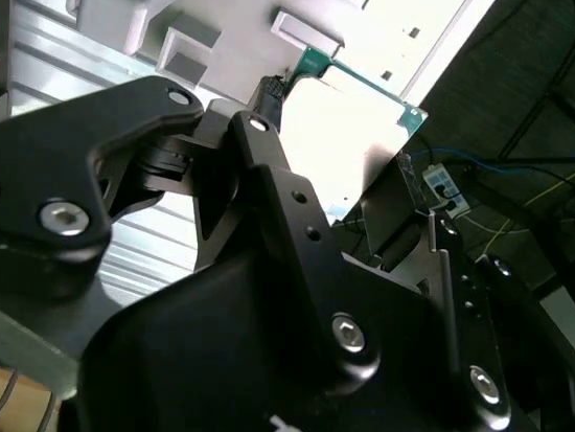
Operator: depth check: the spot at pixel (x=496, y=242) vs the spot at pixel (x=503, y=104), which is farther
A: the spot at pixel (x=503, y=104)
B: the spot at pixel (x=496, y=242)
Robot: B: the spot at pixel (x=496, y=242)
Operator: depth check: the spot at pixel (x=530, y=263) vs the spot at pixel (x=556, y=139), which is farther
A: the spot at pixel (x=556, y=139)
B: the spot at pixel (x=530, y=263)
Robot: B: the spot at pixel (x=530, y=263)
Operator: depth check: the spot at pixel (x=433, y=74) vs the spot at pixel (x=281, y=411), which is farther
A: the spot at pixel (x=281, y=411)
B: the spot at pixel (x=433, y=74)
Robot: B: the spot at pixel (x=433, y=74)
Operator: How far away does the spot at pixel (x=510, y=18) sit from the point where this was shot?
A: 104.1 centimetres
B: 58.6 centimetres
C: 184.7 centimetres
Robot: A: 104.1 centimetres
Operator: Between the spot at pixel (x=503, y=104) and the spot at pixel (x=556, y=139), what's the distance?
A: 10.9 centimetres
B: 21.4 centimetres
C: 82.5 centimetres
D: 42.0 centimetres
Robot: B: 21.4 centimetres
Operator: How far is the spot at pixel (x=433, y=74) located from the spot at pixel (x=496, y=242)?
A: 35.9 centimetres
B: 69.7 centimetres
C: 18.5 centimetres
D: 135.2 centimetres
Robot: D: 135.2 centimetres
